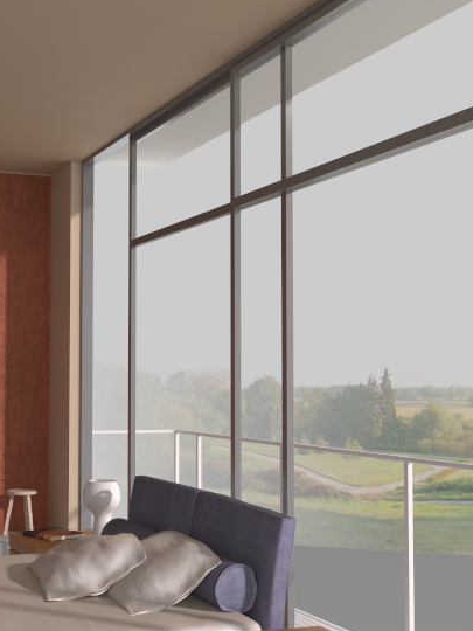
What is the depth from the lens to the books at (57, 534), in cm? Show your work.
Edge pixels: (21, 533), (85, 533)
Real span parallel to the image plane ≈ 36.7 cm
Span in pixels = 85 - 21 = 64 px
Focal length ≈ 1040 px
Distance from the camera = focal length * real span / span in pixels = 1040 * 36.7 / 64 = 596.4 cm
